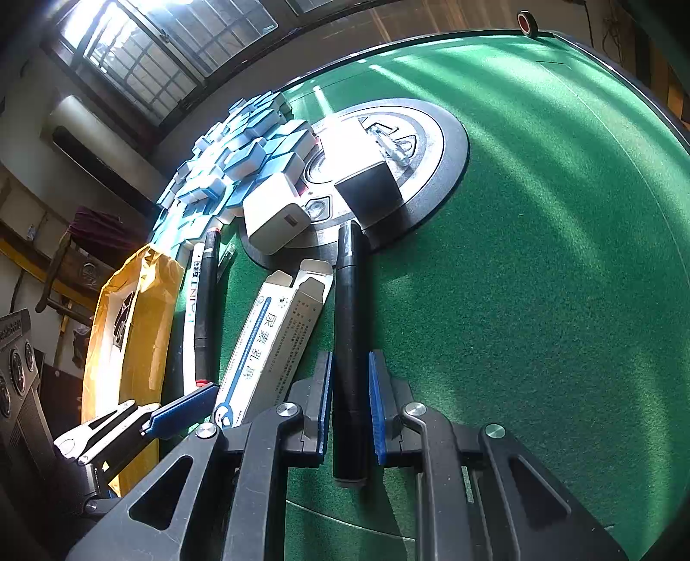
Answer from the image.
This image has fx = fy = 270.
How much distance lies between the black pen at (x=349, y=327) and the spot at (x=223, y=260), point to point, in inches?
Around 6.2 in.
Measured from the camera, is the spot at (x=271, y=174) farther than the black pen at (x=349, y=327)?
yes
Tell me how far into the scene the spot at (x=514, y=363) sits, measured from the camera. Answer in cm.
The depth is 10.0 cm.
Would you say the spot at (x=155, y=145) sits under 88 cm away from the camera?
no
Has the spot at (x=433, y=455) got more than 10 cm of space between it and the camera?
no
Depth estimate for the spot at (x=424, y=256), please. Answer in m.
It's roughly 0.144 m from the lens.
